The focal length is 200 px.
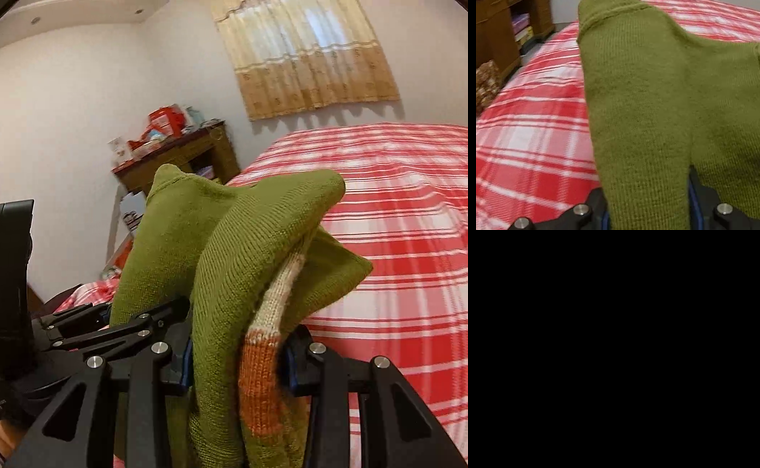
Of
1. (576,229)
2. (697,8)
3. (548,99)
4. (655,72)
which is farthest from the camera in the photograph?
(697,8)

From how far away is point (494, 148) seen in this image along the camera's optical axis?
0.228 meters

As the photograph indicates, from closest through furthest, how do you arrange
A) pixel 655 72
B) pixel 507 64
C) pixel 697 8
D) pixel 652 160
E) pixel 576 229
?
pixel 576 229 → pixel 652 160 → pixel 655 72 → pixel 697 8 → pixel 507 64

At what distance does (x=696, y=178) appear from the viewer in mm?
94

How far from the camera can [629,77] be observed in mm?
108

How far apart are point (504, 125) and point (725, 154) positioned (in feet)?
0.895

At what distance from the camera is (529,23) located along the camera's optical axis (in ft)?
6.187

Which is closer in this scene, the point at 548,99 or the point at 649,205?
the point at 649,205

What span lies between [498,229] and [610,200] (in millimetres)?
155

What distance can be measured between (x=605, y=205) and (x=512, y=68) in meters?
1.765

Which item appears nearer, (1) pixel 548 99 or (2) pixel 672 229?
(2) pixel 672 229

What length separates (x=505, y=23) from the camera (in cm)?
134.3

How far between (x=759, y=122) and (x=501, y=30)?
1.725 meters

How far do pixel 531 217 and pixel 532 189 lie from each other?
32mm

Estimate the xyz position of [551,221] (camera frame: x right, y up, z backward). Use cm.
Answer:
(-3.1, -4.6, -7.7)

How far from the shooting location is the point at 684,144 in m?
0.100

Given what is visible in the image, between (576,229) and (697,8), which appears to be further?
(697,8)

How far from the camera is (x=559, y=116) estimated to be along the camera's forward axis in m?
0.265

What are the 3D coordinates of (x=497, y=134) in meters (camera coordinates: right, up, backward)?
(-0.167, -0.025, -0.245)

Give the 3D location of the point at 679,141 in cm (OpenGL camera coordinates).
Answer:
(3.1, -1.4, -9.8)

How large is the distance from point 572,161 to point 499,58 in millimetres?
1570

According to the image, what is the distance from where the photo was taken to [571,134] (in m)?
0.240

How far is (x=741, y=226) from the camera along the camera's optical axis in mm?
57
